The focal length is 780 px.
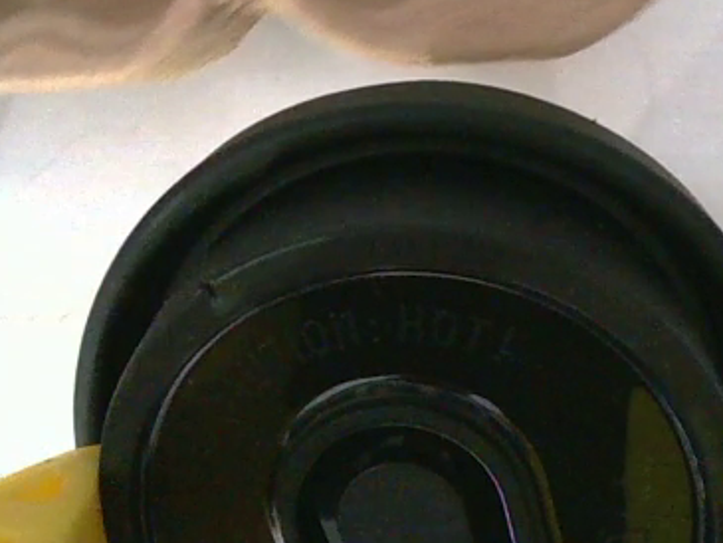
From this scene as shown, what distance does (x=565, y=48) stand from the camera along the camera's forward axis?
17.5 cm

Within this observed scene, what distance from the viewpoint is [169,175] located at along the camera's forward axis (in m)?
0.29

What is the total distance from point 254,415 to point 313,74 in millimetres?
200

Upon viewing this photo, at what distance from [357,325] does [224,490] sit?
0.03m

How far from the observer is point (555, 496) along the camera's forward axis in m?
0.08

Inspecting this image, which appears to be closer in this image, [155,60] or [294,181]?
[294,181]

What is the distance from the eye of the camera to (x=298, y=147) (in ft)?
0.29

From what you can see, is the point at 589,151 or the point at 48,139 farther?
the point at 48,139

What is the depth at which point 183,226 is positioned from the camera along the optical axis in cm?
9.4

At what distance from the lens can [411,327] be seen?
0.08 metres

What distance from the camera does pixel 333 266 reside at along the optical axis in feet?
0.25

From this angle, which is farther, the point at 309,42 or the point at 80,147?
the point at 80,147

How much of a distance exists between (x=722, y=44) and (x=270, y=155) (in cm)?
20.5

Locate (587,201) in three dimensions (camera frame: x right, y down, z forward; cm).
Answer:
(2.6, -0.8, 8.9)

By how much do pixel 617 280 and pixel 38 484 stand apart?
64mm

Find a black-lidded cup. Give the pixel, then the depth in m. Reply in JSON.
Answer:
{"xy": [430, 399], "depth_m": 0.079}

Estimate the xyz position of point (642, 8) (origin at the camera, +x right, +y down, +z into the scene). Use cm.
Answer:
(6.4, -5.9, 16.9)

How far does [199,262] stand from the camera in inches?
3.60
